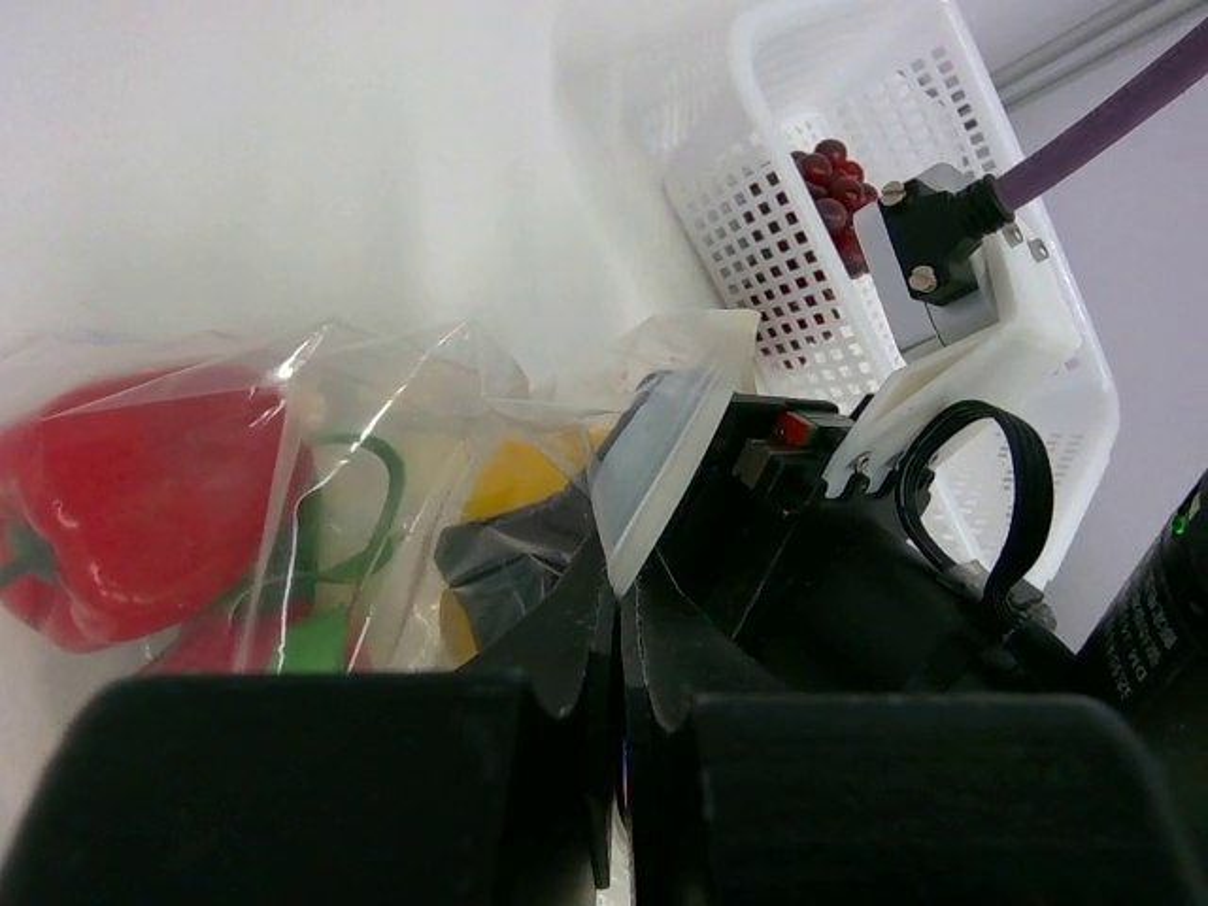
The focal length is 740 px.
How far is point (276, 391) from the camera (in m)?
0.28
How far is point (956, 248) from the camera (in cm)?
14.6
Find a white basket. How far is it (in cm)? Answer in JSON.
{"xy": [888, 76], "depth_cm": 51.0}
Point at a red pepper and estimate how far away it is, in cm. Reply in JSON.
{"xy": [133, 499], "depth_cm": 23.4}
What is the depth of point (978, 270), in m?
0.15
